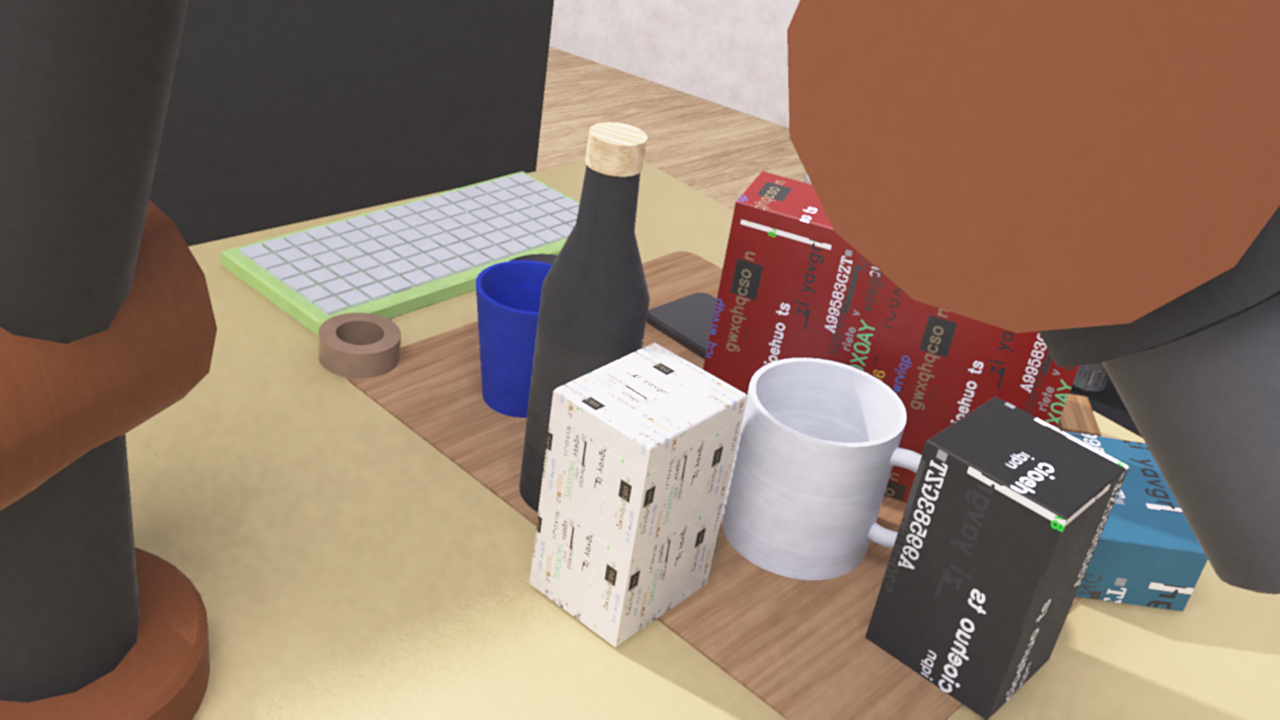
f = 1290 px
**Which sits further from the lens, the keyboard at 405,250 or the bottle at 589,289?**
The keyboard.

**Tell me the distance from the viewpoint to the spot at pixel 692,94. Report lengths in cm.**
~385.2 cm.

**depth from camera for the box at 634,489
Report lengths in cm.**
~62.2 cm.

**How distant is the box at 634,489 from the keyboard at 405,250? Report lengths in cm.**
~42.8 cm.

